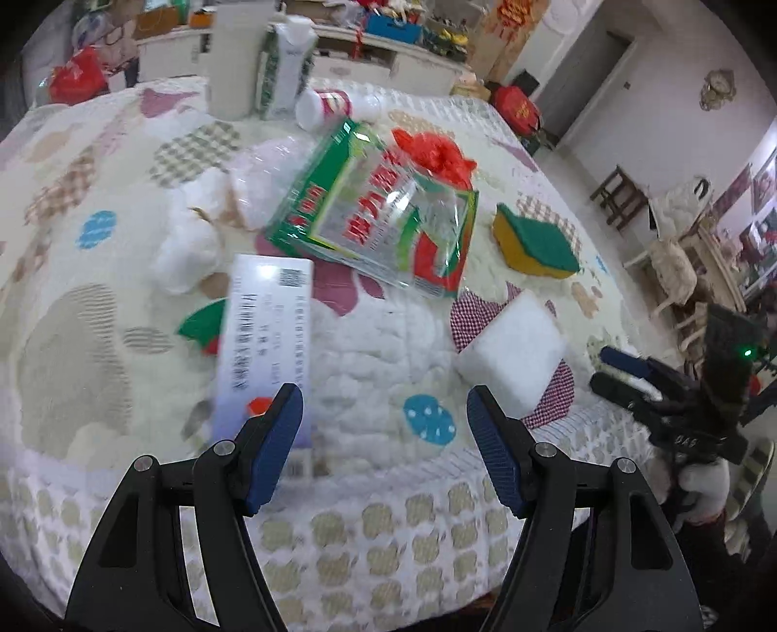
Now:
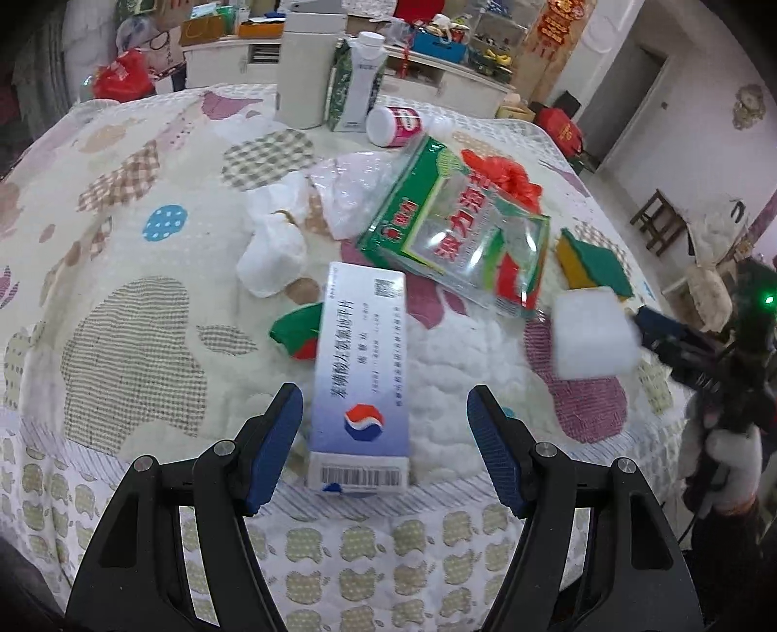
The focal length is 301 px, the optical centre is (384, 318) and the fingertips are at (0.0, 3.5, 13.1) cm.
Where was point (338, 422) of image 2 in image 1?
[238, 415]
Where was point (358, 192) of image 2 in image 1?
[270, 181]
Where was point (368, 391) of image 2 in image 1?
[268, 383]
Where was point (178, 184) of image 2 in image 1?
[110, 189]
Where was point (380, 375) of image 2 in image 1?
[281, 367]
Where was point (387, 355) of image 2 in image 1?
[289, 346]
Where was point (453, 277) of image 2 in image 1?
[365, 260]
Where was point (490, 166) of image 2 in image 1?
[419, 143]
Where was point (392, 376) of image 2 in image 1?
[293, 366]
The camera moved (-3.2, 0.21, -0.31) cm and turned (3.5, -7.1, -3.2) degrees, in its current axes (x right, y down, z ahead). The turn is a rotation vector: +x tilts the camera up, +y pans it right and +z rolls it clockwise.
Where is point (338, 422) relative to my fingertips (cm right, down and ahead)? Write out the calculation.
In image 1: (238, 415)
Lens distortion: too large to triangulate
Estimated depth: about 12.4 cm
Right of the camera: about -2.0 cm
Down from the camera: about 4.5 cm
Offset = (right, down, depth) - fingertips = (-2.0, 4.5, 12.4) - (0.0, 3.5, 13.1) = (-2.0, 1.0, -0.7) cm
Would closing now pinch that exact spot? yes
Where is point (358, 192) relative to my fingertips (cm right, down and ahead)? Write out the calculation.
In image 1: (270, 181)
Lens distortion: too large to triangulate
Estimated depth: about 20.7 cm
Right of the camera: about -1.9 cm
Down from the camera: about -9.2 cm
Offset = (right, down, depth) - fingertips = (-1.9, -9.2, 20.7) - (0.0, 3.5, 13.1) = (-1.9, -12.7, 7.6) cm
Would closing now pinch that exact spot? no
